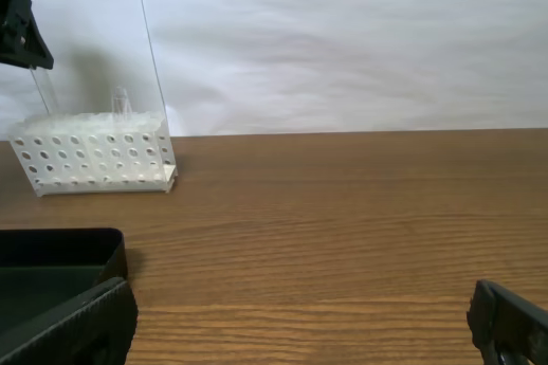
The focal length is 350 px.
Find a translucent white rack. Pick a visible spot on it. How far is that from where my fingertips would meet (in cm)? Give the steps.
Where the fingertips would meet: at (302, 300), depth ≈ 9.9 cm
Translucent white rack: at (85, 152), depth ≈ 44.2 cm
Ahead = object depth − fingertip depth = 44.2 − 9.9 = 34.3 cm
Right of the fingertips ≈ -27.7 cm
Down from the fingertips ≈ -8.3 cm
Straight-line distance = √(ahead² + right² + down²) = √(34.3² + (-27.7)² + (-8.3)²) = 44.9 cm
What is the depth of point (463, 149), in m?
0.57
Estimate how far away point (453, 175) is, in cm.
50.0
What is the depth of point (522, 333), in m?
0.07
